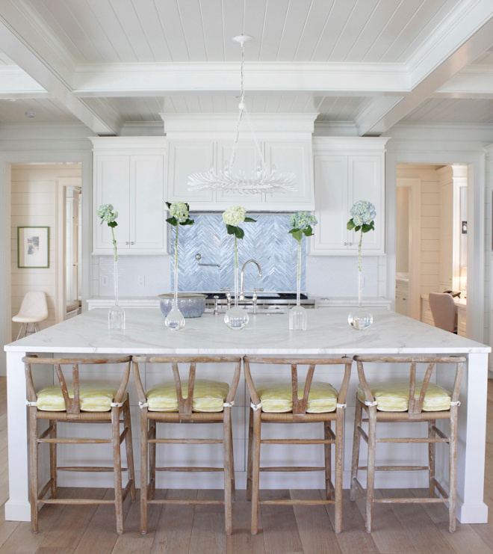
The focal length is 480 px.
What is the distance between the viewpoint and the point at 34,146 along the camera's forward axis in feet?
17.0

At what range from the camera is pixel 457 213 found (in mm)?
6672

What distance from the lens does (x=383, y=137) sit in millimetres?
4969

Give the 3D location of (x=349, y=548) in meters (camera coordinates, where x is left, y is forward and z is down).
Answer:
(-0.46, 2.13, 1.21)

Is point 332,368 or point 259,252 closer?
point 332,368

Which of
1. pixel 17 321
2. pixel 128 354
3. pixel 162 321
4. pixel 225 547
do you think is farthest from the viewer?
pixel 17 321

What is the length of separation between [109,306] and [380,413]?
10.7ft

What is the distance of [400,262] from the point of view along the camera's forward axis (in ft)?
26.7

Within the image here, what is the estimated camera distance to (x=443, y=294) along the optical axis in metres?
5.84

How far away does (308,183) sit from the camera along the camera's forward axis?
473 cm

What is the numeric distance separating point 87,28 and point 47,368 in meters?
2.10

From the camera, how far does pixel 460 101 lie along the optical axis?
437 centimetres

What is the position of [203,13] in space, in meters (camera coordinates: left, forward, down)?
(0.25, 2.82, -1.55)

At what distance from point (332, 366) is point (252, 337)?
1.62 feet

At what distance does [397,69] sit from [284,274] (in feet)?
7.75

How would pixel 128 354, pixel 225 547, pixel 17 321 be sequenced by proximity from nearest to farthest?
pixel 225 547 < pixel 128 354 < pixel 17 321

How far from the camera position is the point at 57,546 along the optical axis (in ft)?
7.07

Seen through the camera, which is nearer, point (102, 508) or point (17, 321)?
point (102, 508)

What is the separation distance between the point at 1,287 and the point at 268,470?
4.08 metres

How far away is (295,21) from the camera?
9.52 feet

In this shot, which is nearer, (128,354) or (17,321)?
(128,354)

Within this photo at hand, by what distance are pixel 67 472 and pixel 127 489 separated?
48cm

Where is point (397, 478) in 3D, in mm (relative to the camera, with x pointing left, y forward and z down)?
(-850, 2691, 1133)
